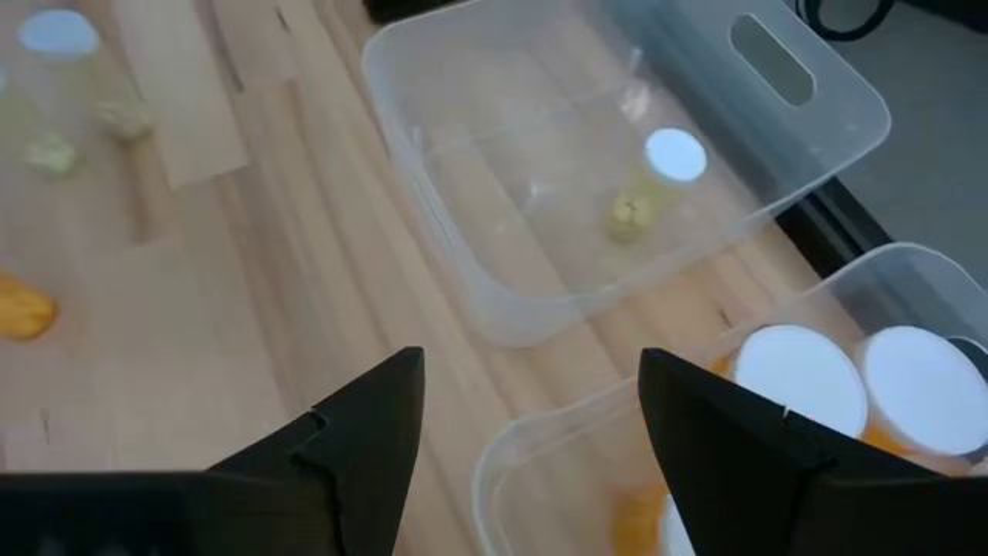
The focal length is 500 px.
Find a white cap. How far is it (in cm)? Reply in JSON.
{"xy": [928, 388], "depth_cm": 17.2}
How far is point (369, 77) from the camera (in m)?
0.203
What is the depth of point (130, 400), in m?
0.215
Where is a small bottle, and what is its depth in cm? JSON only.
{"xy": [59, 37], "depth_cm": 21.8}
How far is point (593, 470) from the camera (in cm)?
21.9
